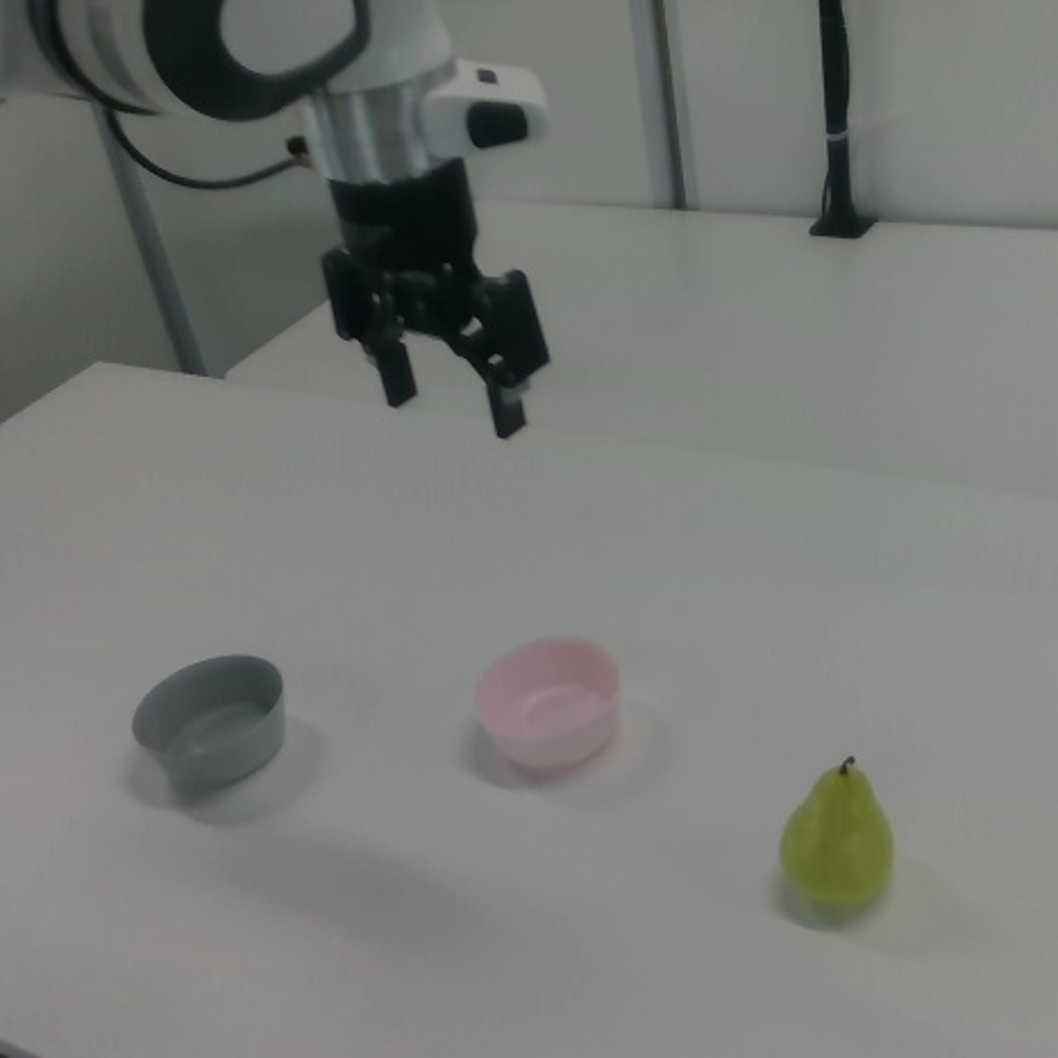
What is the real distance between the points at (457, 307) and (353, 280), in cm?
8.8
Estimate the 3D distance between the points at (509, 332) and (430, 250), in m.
0.061
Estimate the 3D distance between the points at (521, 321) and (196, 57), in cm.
22.8
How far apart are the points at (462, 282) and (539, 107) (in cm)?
10.6
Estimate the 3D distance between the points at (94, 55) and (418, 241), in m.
0.184
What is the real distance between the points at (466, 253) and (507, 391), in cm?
8.3
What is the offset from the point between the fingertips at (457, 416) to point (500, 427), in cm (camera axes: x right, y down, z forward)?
3.1, 0.9, -3.7
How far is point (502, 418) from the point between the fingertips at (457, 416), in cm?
5.2
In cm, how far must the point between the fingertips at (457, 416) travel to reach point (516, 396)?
6.1
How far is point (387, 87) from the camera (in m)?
0.694
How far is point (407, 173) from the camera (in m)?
0.733
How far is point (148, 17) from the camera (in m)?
0.596
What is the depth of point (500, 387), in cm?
80.0
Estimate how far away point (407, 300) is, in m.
0.800
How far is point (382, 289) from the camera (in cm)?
79.7
